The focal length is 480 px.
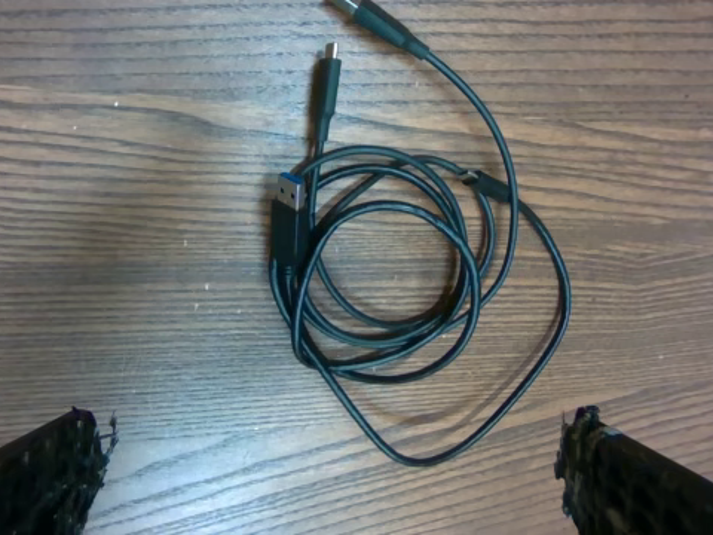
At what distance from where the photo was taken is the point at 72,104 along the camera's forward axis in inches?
7.60

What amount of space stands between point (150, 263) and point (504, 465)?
9.41 inches

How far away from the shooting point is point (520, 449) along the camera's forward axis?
0.990 feet

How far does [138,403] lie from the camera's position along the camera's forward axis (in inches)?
8.99

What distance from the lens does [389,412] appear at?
26.9 centimetres

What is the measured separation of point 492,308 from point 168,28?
211 millimetres

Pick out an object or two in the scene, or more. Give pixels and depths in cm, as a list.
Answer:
- USB plug (290, 201): 20.0 cm
- smaller plug (330, 60): 21.1 cm

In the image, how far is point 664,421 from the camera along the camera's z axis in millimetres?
331

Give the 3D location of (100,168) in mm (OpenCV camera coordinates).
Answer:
(-109, -42, 201)

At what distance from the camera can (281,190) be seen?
204 mm

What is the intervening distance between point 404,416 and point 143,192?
18.0cm

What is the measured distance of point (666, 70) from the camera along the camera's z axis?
26.9 centimetres

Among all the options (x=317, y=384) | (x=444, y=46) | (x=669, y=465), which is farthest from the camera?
(x=317, y=384)

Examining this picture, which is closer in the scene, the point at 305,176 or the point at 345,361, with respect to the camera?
the point at 305,176

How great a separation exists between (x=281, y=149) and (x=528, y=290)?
158mm

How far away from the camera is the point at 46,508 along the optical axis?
7.8 cm

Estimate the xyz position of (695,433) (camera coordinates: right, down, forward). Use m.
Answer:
(0.237, 0.116, 0.342)
